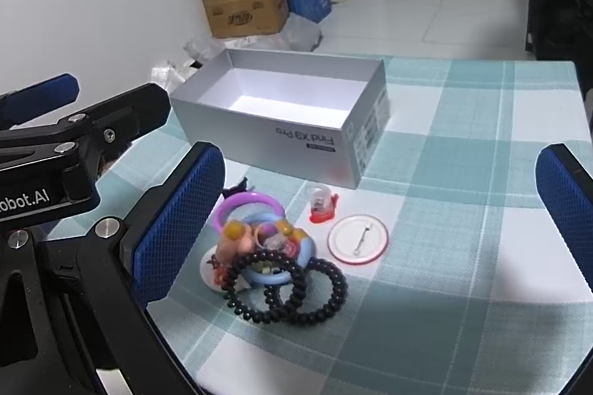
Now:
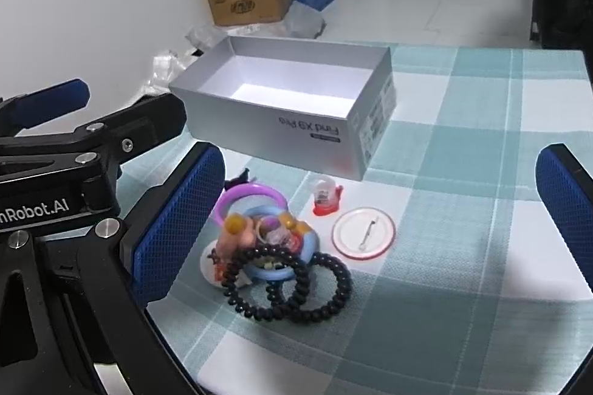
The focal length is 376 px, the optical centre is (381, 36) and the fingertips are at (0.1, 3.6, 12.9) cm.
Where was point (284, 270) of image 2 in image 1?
[282, 274]
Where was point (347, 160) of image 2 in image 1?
[342, 169]
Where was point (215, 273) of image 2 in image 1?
[215, 277]
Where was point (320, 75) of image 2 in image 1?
[316, 87]
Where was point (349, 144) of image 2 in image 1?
[343, 154]
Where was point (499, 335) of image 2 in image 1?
[490, 338]
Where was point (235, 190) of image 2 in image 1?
[234, 198]
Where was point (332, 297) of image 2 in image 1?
[328, 300]
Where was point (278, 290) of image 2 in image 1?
[275, 293]
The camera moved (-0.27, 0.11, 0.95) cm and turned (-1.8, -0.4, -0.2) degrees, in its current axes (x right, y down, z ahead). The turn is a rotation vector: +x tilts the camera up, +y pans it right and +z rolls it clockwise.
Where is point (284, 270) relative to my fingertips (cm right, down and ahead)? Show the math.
Same point in image 1: (282, 274)
Lens distortion: too large to triangulate
Depth by eye ≈ 18.7 cm
Right of the camera ≈ -5.8 cm
Down from the camera ≈ 13.9 cm
From the fingertips = (right, down, depth) − fingertips = (-5.8, 13.9, 18.7) − (0.1, 3.6, 12.9) = (-5.9, 10.3, 5.8) cm
Is that point where the fingertips would close? no
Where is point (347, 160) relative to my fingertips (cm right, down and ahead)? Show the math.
Same point in image 1: (342, 169)
Lens distortion: small
With the camera's turn undone = (342, 169) rotated by (1.8, 0.4, 0.2) degrees = (345, 156)
Shift in y = 156 − 160 = -4 px, too small to triangulate
Depth by eye ≈ 25.6 cm
Right of the camera ≈ -2.4 cm
Down from the camera ≈ 8.8 cm
From the fingertips = (right, down, depth) − fingertips = (-2.4, 8.8, 25.6) − (0.1, 3.6, 12.9) = (-2.5, 5.2, 12.7) cm
Is that point where the fingertips would close? no
